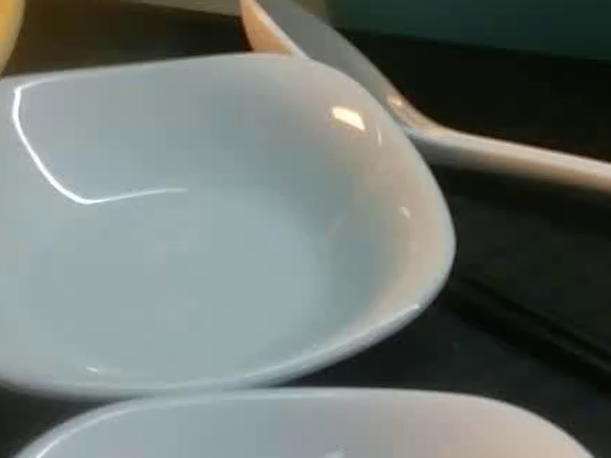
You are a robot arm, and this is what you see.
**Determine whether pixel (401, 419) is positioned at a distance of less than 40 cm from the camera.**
Yes

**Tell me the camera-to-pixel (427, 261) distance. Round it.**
I'd estimate 30 cm.

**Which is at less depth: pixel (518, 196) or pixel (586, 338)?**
Pixel (586, 338) is in front.

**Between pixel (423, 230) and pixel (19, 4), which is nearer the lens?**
Pixel (19, 4) is closest.

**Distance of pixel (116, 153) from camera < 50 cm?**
Yes

